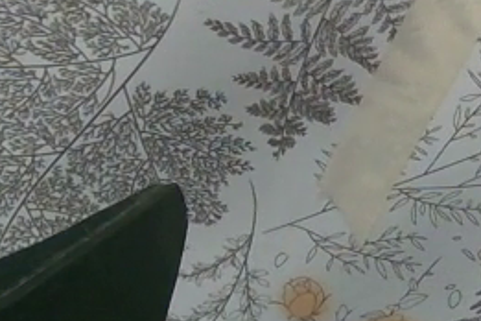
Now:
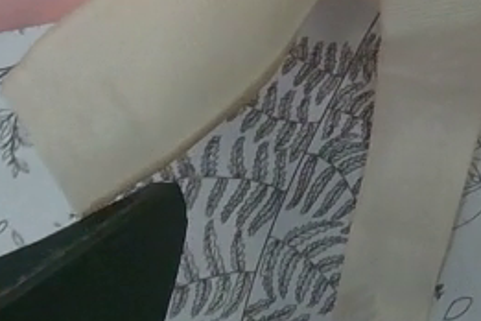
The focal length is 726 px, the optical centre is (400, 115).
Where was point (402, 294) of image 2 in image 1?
out of view
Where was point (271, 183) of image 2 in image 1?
out of view
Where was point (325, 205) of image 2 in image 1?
out of view
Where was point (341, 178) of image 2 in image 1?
out of view
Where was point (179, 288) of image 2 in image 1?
out of view
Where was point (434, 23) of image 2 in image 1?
out of view
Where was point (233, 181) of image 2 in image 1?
out of view
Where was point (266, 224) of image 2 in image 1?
out of view
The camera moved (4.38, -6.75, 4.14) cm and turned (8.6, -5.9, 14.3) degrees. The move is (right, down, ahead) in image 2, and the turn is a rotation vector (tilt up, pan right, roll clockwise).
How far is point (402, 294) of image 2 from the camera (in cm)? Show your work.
Match in image 1: out of view, so can't triangulate
Depth ≈ 19.5 cm
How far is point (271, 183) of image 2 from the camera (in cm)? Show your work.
Match in image 1: out of view, so can't triangulate
Depth ≈ 18.6 cm
